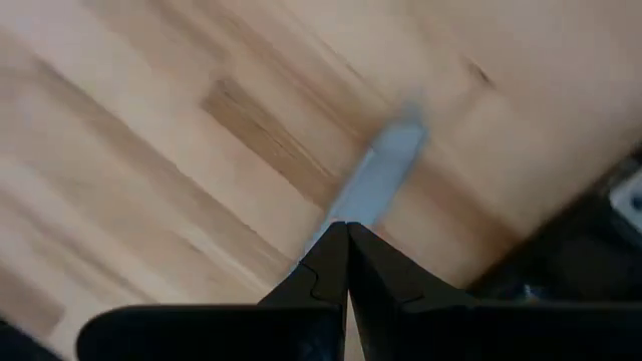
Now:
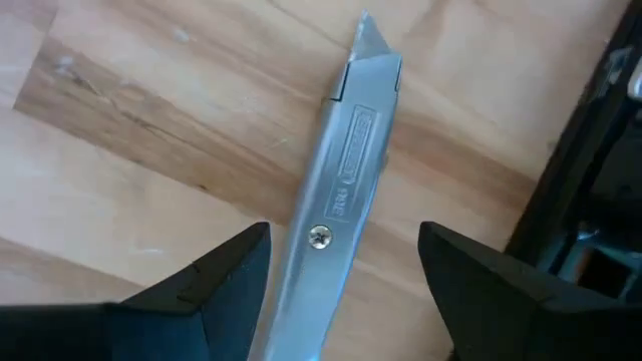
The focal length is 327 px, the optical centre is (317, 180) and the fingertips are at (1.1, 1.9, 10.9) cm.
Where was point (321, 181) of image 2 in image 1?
[351, 192]
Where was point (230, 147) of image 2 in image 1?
[304, 155]
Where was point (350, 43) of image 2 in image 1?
[394, 103]
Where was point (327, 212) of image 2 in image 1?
[350, 212]
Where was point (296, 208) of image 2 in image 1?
[332, 202]
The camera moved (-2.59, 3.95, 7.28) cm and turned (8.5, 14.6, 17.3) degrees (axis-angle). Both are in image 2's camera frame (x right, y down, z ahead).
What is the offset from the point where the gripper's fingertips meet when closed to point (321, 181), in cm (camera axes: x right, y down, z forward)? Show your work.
Same point in image 1: (351, 192)
Lens distortion: small
Without the rotation = (351, 192) rotated by (-8.5, -14.6, -17.3) degrees = (278, 243)
Parallax in y = 243 − 181 = 62 px
Pixels from centre = 243 − 180 = 63 px
Depth = (focal length × move down − pixels from centre × move ahead) ÷ parallax = (327 × 3.95 − 63 × 7.28) ÷ 62 = (1291.65 − 458.64) ÷ 62 = 833.01 ÷ 62 = 13.4 cm
Right of the camera = (x − centre x) × depth ÷ focal length = (321 − 317) × 13.4 ÷ 327 = 0.2 cm
Down from the camera = (y − centre y) × depth ÷ focal length = (181 − 180) × 13.4 ÷ 327 = 0.0 cm
From the fingertips = (right, down, depth) − fingertips = (0.2, 0.0, 13.4) − (1.1, 1.9, 10.9) = (-0.9, -1.9, 2.5) cm
Would closing now pinch that exact spot? no
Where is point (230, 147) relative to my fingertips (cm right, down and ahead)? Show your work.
Same point in image 1: (304, 155)
Lens distortion: small
Without the rotation = (304, 155) rotated by (-8.5, -14.6, -17.3) degrees = (219, 221)
Parallax in y = 221 − 147 = 74 px
Pixels from centre = 221 − 180 = 41 px
Depth = (focal length × move down − pixels from centre × move ahead) ÷ parallax = (327 × 3.95 − 41 × 7.28) ÷ 74 = (1291.65 − 298.48) ÷ 74 = 993.17 ÷ 74 = 13.4 cm
Right of the camera = (x − centre x) × depth ÷ focal length = (230 − 317) × 13.4 ÷ 327 = -3.6 cm
Down from the camera = (y − centre y) × depth ÷ focal length = (147 − 180) × 13.4 ÷ 327 = -1.4 cm
From the fingertips = (right, down, depth) − fingertips = (-3.6, -1.4, 13.4) − (1.1, 1.9, 10.9) = (-4.7, -3.3, 2.5) cm
Would closing now pinch that exact spot? no
